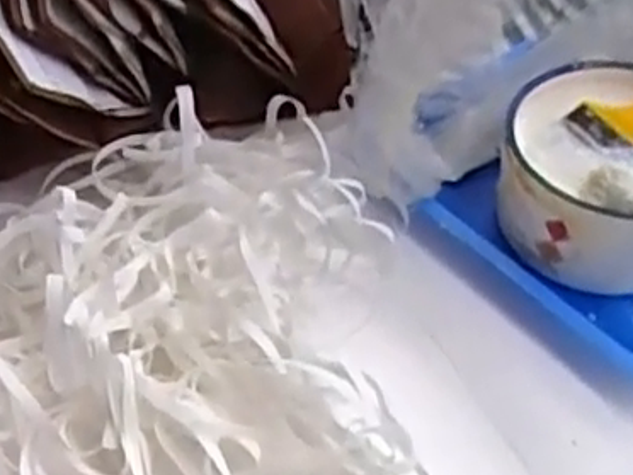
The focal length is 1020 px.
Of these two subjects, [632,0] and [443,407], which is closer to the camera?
[443,407]

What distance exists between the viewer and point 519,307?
27.35 inches

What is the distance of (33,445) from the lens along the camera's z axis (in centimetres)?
59.1

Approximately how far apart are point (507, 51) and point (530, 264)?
0.598 feet

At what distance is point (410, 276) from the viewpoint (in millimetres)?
705

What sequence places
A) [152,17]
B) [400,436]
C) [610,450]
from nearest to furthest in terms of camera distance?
[400,436] → [610,450] → [152,17]

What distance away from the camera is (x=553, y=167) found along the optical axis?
2.226ft

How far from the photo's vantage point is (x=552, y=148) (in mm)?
694

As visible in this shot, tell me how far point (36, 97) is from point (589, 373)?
1.323 feet

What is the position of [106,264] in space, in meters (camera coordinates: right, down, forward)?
(-0.132, 0.017, 0.631)

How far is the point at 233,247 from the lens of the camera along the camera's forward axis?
2.018 ft

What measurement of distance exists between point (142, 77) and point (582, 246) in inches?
12.97

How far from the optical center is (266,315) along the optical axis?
62.1 cm

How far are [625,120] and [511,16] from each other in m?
0.131

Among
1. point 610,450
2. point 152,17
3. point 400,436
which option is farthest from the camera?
point 152,17

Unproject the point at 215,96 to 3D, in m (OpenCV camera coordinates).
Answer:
(-0.078, -0.108, 0.786)

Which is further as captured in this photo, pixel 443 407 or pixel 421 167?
pixel 421 167

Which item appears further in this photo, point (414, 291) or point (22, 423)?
point (414, 291)

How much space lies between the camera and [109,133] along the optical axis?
714 mm

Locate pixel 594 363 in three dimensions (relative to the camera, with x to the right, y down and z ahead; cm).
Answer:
(17.5, 8.0, 67.1)

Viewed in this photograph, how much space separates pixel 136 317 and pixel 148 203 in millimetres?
89

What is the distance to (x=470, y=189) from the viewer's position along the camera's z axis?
757mm

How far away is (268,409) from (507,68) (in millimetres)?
332
